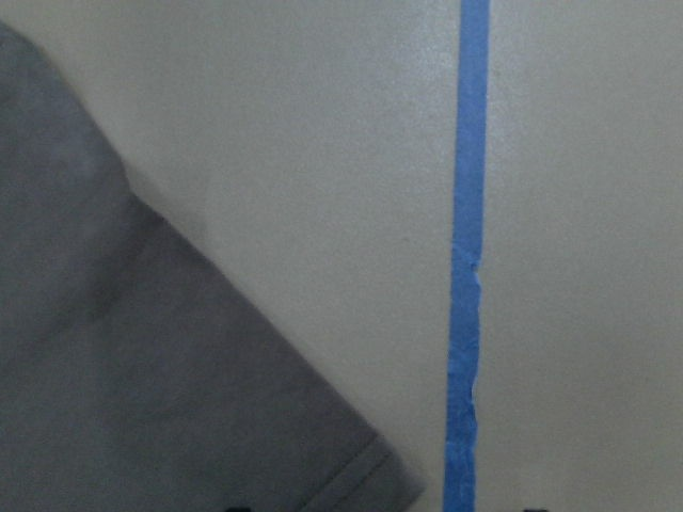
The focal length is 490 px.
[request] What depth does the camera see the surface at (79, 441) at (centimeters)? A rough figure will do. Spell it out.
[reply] sixteen centimetres
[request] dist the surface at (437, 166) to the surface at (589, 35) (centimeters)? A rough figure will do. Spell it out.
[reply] seven centimetres
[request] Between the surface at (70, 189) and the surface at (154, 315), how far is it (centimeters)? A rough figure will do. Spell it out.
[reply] five centimetres
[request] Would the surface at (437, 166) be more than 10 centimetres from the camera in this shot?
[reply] yes
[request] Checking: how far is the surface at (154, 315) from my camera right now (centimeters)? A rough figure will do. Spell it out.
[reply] sixteen centimetres
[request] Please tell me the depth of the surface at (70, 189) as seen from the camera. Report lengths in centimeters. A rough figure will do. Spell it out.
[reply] seventeen centimetres
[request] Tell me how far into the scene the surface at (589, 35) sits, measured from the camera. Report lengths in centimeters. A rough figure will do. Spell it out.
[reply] seventeen centimetres
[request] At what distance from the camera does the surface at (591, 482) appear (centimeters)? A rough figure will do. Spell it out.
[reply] fifteen centimetres
